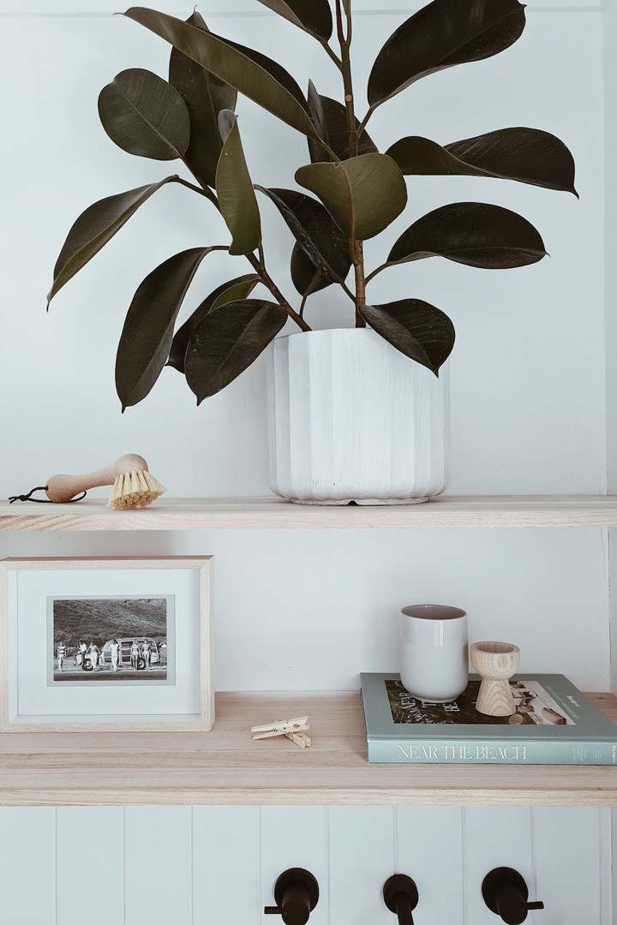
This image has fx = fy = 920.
Question: How far is the wooden dish brush at (114, 475) to the white ceramic planter at (353, 420)?
Answer: Looks like 240 mm.

Question: is the black leather hanging loop closer than 2000 mm to the camera
Answer: yes

Question: From where this photo was taken, how far away is the wooden dish brush?
Answer: Roughly 892 mm.

Question: Quick one: depth of the black and white photograph?
Answer: 942 mm, roughly.

Question: Depth estimate for the spot at pixel (165, 133), please.
Answer: Roughly 891 mm from the viewpoint.

